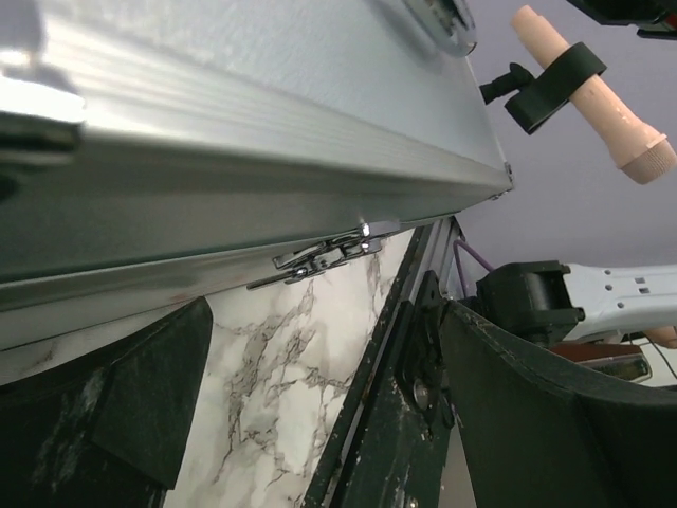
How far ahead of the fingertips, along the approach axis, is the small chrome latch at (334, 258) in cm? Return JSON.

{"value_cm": 0.7}

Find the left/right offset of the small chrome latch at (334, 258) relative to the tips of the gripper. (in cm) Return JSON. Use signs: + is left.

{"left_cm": -0.4}

